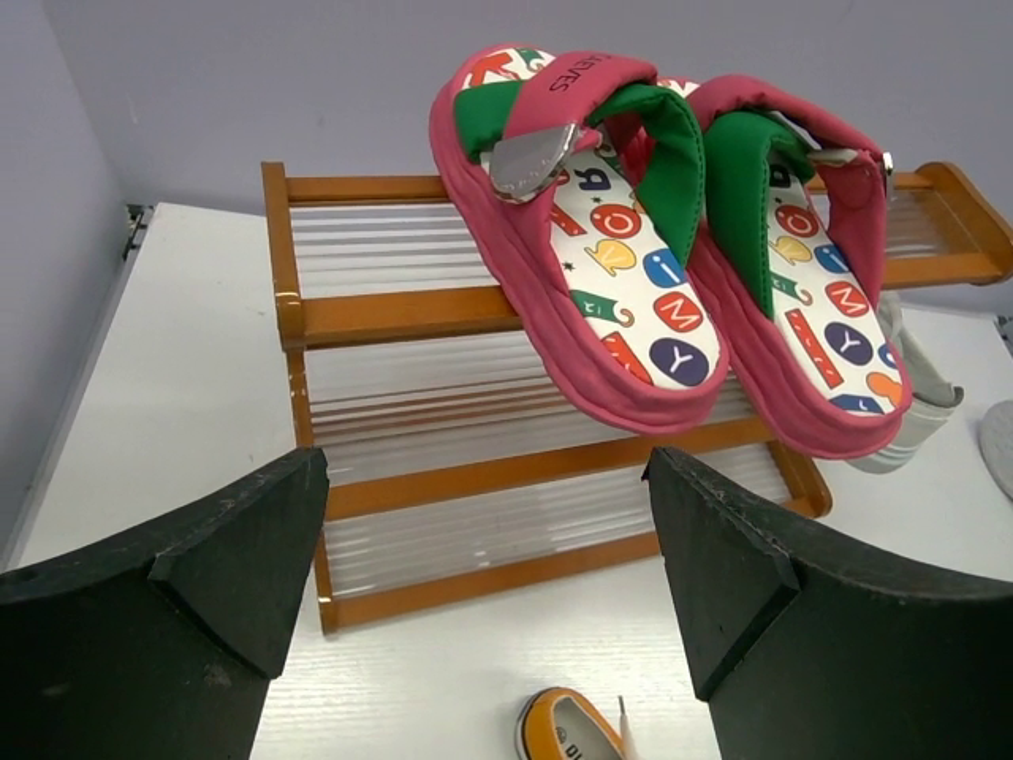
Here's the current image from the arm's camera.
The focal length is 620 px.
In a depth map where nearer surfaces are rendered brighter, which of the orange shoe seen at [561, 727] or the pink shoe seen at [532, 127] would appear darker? the orange shoe
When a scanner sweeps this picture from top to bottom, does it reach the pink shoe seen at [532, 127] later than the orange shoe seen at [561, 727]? no
